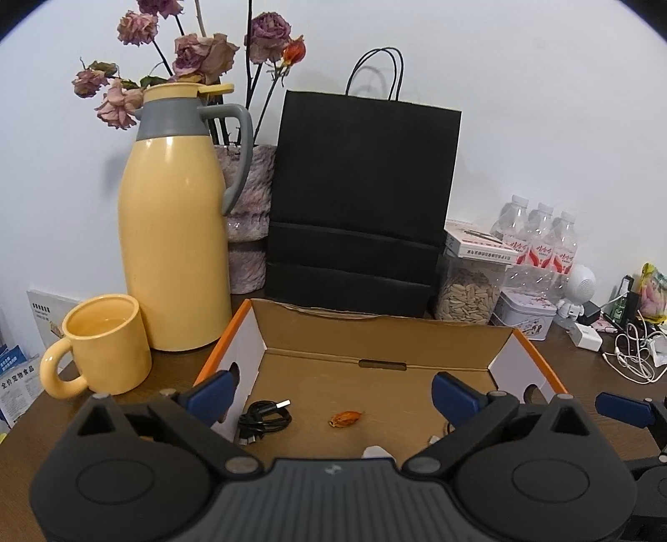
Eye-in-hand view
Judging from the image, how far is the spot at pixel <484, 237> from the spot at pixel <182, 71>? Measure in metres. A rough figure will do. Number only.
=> 0.48
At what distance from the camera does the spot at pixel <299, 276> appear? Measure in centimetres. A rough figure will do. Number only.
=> 47
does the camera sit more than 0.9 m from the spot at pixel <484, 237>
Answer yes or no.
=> no
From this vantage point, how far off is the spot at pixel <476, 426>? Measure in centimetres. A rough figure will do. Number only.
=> 8
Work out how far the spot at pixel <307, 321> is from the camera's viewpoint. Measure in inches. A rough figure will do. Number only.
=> 14
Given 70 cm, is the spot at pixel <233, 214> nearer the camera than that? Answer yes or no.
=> yes
